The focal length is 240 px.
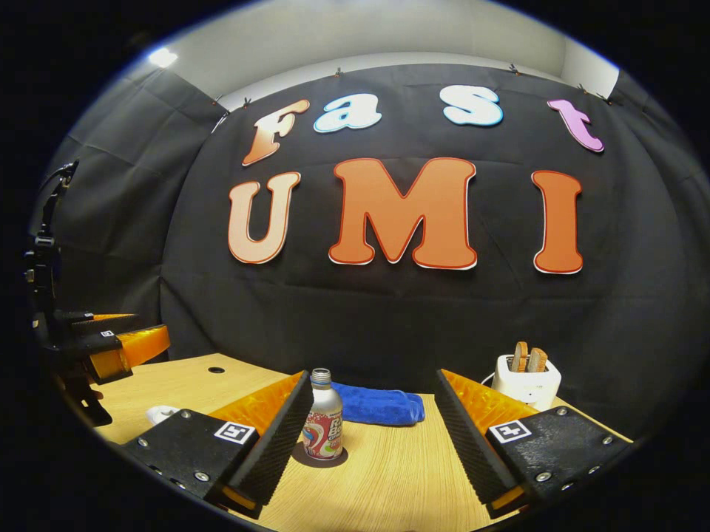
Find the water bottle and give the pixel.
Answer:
(324,425)

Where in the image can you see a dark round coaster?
(325,463)

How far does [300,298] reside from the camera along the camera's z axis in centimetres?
62.7

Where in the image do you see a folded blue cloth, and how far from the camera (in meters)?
(376, 405), 0.427 meters

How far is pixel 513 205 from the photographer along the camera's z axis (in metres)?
0.475

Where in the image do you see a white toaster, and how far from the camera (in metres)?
[526,380], 0.311 metres

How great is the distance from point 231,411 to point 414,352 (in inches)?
20.68

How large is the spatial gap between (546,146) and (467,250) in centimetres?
49.6

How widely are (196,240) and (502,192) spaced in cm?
103.6

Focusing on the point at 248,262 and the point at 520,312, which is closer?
the point at 520,312

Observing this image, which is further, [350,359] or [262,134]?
[262,134]

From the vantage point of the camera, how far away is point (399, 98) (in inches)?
23.93

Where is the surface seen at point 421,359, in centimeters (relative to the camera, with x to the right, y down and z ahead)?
(16.3, 26.6, 53.2)

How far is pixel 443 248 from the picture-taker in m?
0.518

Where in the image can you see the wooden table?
(399, 480)

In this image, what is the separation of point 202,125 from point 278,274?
114.0 cm

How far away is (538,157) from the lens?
1.494 feet

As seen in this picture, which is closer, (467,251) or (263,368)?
(467,251)

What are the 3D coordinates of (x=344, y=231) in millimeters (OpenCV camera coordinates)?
(-28, -99, 591)

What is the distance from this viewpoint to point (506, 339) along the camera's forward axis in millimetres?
467

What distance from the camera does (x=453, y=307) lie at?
50.9cm

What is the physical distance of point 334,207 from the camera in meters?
0.613
